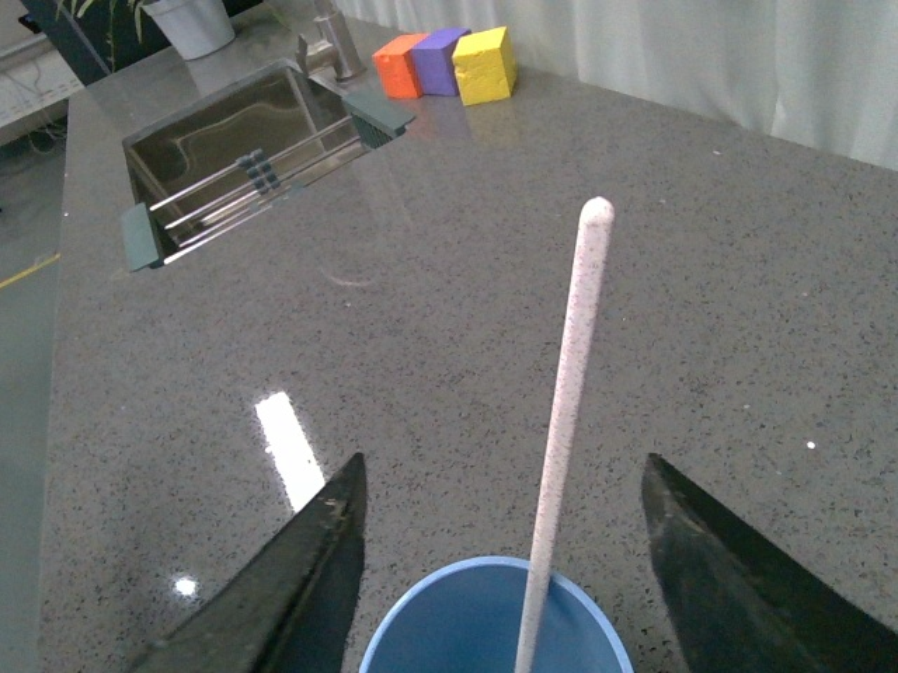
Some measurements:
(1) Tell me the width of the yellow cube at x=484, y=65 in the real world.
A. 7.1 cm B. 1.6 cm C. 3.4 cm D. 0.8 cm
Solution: A
